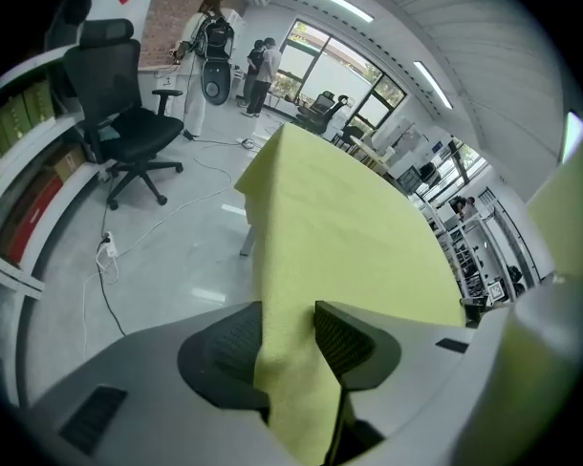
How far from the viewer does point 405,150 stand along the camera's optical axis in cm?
445.2

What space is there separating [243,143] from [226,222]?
60.08 inches

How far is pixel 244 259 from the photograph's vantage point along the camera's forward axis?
1.16 metres

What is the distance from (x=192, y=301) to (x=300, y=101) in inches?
238.52

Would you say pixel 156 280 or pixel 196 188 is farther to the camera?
pixel 196 188

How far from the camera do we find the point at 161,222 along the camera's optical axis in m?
0.98

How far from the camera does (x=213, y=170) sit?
153.7 cm

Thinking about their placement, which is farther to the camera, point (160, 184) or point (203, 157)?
point (203, 157)

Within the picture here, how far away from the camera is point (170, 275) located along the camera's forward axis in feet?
2.75

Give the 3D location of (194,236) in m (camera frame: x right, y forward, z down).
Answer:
(-0.790, 1.067, 0.026)

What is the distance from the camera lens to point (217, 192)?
1.40m

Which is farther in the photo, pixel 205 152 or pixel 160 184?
pixel 205 152

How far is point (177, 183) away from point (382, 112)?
6.92 metres

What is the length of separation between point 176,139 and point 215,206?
140.0 cm

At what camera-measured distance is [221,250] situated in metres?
1.11

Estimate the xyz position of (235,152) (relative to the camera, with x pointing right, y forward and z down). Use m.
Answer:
(-0.811, 1.906, -1.181)

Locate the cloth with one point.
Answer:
[345,210]

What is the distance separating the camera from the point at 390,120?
4153mm

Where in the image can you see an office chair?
(125,124)
